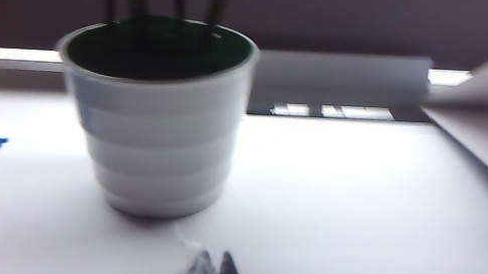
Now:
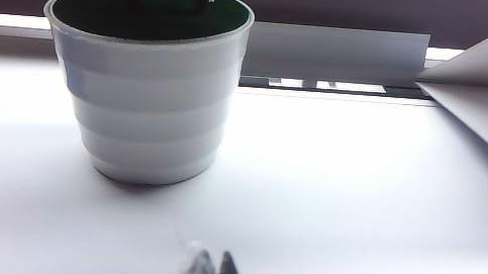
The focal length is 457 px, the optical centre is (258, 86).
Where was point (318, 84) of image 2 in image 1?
[324, 109]
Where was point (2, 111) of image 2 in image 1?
[17, 146]
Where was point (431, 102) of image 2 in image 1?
[435, 127]
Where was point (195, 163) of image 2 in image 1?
[204, 195]
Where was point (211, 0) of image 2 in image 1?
[216, 36]
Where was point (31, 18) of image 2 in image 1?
[42, 52]
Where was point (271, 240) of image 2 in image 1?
[279, 271]
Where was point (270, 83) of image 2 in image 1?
[276, 110]
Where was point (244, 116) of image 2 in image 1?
[250, 145]
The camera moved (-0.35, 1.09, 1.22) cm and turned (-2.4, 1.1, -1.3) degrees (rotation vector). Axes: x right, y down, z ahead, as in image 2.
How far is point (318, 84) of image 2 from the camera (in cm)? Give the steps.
Same point in image 1: (324, 109)
Lens distortion: small
Without the rotation = (324, 109) rotated by (2.4, -1.1, 1.3) degrees = (315, 91)
Parallax in y = 91 - 84 = 7 px, too small to triangulate
Depth: about 59.0 cm
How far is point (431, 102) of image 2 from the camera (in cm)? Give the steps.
Same point in image 1: (435, 127)
Lens distortion: small
Without the rotation = (435, 127) rotated by (2.4, -1.1, 1.3) degrees = (424, 111)
Parallax in y = 111 - 102 = 9 px, too small to triangulate
Depth: about 56.8 cm
